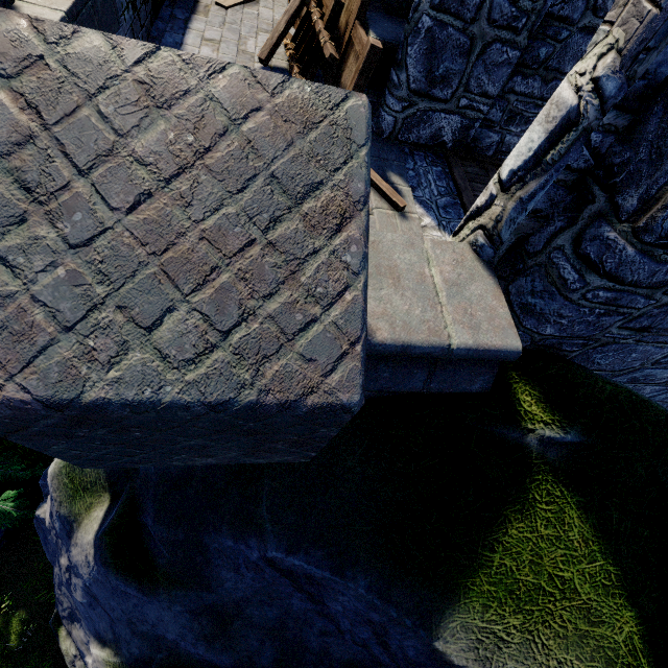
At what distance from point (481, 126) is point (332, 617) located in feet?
21.9

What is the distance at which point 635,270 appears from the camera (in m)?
1.92

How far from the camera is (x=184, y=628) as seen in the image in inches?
160

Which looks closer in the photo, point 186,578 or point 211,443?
point 211,443

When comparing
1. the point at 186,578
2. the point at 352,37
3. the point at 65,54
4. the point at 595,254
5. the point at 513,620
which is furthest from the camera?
the point at 352,37

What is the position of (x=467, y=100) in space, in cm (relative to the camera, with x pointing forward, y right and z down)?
(467, 186, -326)

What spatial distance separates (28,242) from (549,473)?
10.7ft

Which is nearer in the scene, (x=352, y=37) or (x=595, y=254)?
(x=595, y=254)

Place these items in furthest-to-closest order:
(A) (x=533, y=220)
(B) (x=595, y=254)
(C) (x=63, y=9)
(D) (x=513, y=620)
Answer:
(C) (x=63, y=9) > (D) (x=513, y=620) > (A) (x=533, y=220) > (B) (x=595, y=254)

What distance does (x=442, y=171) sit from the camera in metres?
5.14

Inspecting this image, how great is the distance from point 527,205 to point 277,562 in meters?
3.60

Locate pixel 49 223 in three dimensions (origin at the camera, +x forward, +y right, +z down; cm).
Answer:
(108, -92, -36)

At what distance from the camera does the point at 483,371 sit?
2467 mm

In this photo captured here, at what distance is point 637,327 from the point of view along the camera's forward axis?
2.54 m

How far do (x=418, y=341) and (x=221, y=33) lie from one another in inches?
258

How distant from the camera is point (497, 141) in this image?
5.37m

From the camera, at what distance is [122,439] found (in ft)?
4.59

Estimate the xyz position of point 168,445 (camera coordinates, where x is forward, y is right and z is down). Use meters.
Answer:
(1.54, -0.76, 0.51)

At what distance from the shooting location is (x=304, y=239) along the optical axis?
128cm

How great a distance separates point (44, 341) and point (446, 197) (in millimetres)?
4972

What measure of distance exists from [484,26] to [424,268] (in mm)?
3710

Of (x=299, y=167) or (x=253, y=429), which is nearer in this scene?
(x=299, y=167)

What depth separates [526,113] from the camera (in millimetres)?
5016
